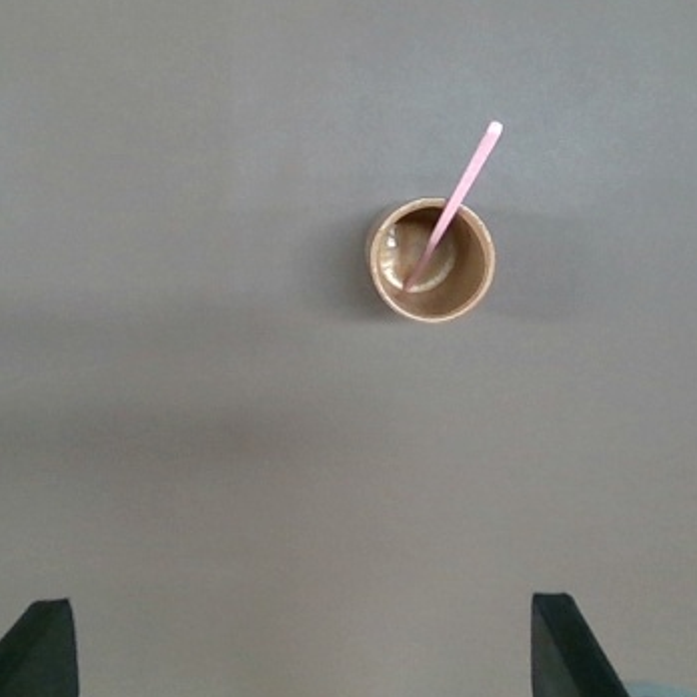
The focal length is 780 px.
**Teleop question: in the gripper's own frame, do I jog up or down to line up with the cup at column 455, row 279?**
Up

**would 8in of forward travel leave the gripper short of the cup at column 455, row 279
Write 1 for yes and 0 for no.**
1

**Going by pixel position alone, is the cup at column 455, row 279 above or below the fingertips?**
Above

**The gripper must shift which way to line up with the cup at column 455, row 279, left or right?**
Right!

